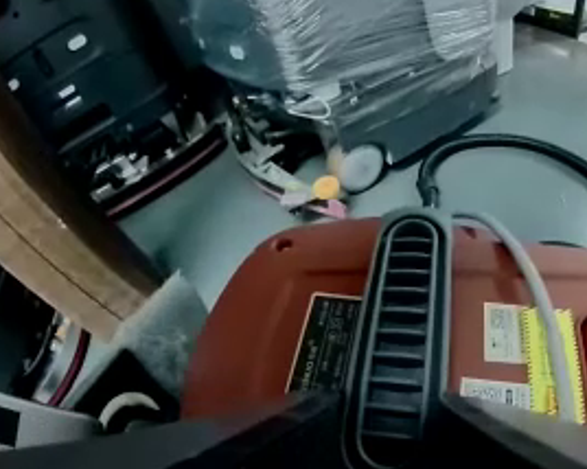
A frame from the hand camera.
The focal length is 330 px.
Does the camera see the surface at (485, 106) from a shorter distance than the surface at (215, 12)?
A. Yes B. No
B
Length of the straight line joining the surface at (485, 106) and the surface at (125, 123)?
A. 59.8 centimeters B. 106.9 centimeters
B
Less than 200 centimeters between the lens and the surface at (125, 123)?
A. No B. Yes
B
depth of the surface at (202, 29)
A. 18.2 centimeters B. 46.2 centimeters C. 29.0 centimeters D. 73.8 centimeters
D
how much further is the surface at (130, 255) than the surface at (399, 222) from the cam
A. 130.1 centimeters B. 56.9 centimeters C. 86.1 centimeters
B
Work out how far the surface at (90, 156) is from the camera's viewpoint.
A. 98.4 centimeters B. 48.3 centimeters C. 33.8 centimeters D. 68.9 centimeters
A
